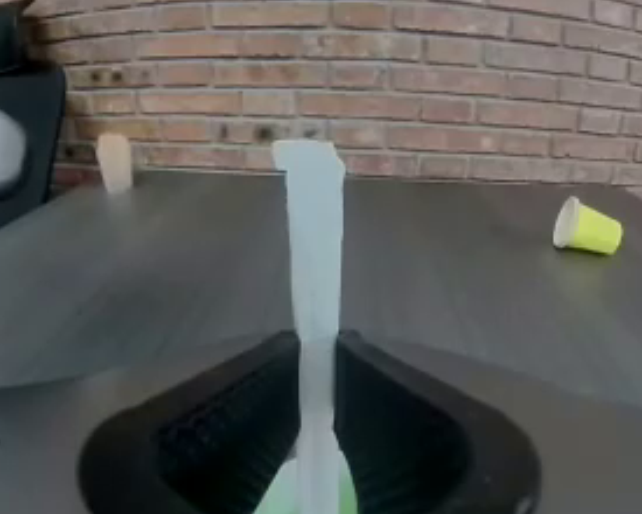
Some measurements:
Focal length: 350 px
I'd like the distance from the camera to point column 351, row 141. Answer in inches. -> 26 inches
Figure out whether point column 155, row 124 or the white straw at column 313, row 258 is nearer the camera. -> the white straw at column 313, row 258
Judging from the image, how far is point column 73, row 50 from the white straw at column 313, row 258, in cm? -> 85 centimetres
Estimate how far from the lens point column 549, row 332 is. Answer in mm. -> 325 millimetres
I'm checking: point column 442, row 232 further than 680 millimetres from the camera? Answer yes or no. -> no
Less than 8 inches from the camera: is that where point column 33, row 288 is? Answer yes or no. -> no
